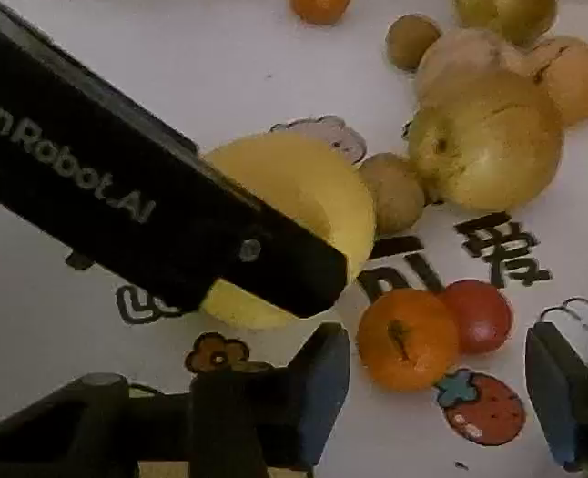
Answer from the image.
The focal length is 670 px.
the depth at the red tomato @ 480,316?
From the lens, the red tomato @ 480,316 is about 7.9 in away.

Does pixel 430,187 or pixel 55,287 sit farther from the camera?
Looking at pixel 430,187 and pixel 55,287, the one further back is pixel 430,187.

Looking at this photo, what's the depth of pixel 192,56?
The distance between the lens and pixel 192,56 is 12.0 in.

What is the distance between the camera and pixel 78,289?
The picture puts pixel 78,289 at a depth of 8.1 in.

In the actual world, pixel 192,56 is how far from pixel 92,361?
A straight line from pixel 192,56 to pixel 92,361 would be 6.4 in long.

